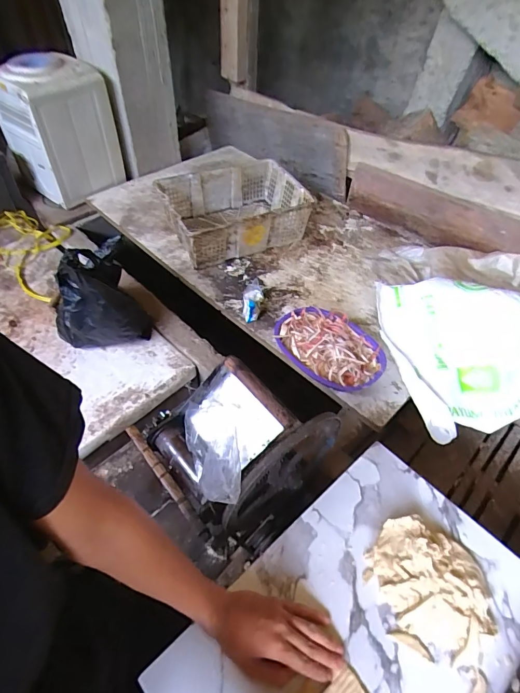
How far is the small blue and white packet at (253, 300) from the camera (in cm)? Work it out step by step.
Edges: (253, 279), (253, 322)
Real size ≈ 12.7 cm
Size in the image = 322 - 279 = 43 px
Focal length ≈ 400 px
Depth = focal length · real size / size in the image = 400 · 12.7 / 43 = 118.1 cm
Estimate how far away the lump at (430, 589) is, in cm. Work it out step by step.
Edges: (391, 518), (453, 665)
Real size ≈ 22.0 cm
Size in the image = √((453 - 391)² + (665 - 518)²) = 160 px
Depth = focal length · real size / size in the image = 400 · 22.0 / 160 = 55.0 cm
